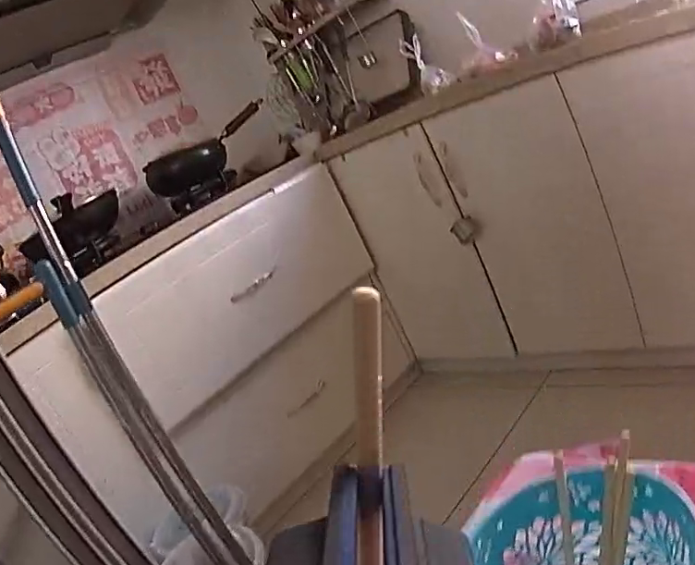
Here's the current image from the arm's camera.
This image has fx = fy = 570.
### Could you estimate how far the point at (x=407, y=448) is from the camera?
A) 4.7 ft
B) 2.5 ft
A) 4.7 ft

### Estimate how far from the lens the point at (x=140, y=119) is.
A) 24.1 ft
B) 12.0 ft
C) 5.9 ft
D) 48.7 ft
C) 5.9 ft

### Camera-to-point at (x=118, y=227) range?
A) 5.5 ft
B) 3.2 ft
A) 5.5 ft

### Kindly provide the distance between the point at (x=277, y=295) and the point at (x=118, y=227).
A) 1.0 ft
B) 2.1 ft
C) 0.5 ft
B) 2.1 ft

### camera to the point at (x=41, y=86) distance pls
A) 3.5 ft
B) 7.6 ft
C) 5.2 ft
C) 5.2 ft

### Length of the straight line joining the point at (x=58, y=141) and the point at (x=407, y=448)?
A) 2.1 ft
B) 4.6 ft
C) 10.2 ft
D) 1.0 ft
B) 4.6 ft

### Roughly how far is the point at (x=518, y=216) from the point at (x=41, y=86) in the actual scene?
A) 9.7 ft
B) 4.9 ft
B) 4.9 ft

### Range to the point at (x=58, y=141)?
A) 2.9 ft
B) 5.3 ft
B) 5.3 ft

